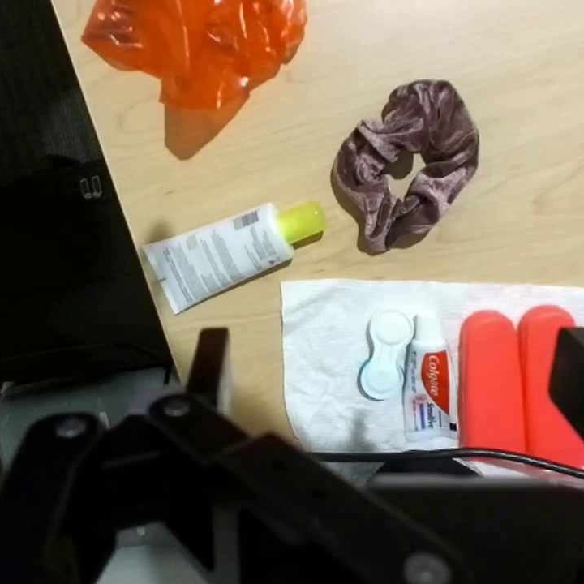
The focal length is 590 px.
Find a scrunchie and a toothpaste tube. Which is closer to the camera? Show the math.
Scrunchie: pixel (426, 126), depth ≈ 36.1 cm
Toothpaste tube: pixel (429, 416), depth ≈ 43.2 cm
Compare the depths: 36.1 < 43.2
Closer to the camera: scrunchie
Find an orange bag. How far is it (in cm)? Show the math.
Position in the image: (212, 45)
Edges: (100, 55), (293, 55)
Size in pixels = 293 - 100 = 193 px
Physical size ≈ 12.7 cm
Distance from the camera = focal length · physical size / size in pixels = 590 · 12.7 / 193 = 38.8 cm
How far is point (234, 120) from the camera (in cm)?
39.8
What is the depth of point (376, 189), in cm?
37.8
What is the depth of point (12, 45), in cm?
112.2
